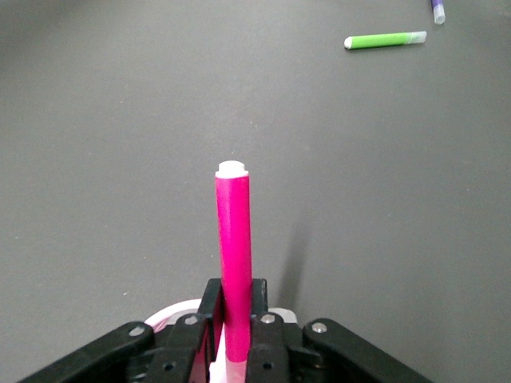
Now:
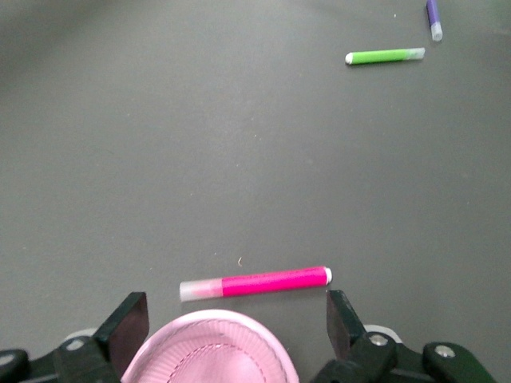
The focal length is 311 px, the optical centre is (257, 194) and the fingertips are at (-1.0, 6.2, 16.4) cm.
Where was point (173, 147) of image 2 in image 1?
[167, 134]
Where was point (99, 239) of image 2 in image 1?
[92, 228]
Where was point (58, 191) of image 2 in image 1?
[51, 180]
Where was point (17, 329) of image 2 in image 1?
[13, 319]
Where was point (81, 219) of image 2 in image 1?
[74, 208]
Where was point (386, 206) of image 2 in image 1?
[383, 193]
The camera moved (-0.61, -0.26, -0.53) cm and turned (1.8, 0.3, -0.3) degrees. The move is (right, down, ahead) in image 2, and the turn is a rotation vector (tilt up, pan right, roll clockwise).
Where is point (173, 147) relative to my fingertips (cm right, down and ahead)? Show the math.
In image 1: (167, 134)
Lens distortion: small
With the camera's turn undone = (167, 134) rotated by (-1.8, -0.3, 0.3) degrees = (166, 144)
Parallax in x = 166 - 173 = -7 px, too small to triangulate
Estimated depth ≈ 35.3 cm
Right of the camera ≈ -9.6 cm
Down from the camera ≈ -5.5 cm
From the fingertips = (right, down, depth) - fingertips = (-9.6, -5.5, 35.3) - (-1.0, 6.2, 16.4) = (-8.6, -11.7, 18.9) cm
Between the fingers? no
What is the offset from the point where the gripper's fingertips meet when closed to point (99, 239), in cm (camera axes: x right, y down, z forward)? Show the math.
In image 1: (92, 228)
Lens distortion: small
With the camera's turn undone = (92, 228) rotated by (-1.8, -0.3, 0.3) degrees = (89, 237)
Parallax in x = 89 - 99 = -10 px
Pixels from centre = 89 - 257 = -168 px
Depth = (focal length · move right - pixels from centre · move ahead) / parallax = (311 · (-0.61) - (-168) · (-0.53)) / (-10) = (-189.71 - 89.04) / (-10) = -278.75 / (-10) = 27.9 cm
Right of the camera ≈ -14.4 cm
Down from the camera ≈ 4.1 cm
From the fingertips = (right, down, depth) - fingertips = (-14.4, 4.1, 27.9) - (-1.0, 6.2, 16.4) = (-13.4, -2.1, 11.5) cm
Between the fingers? no
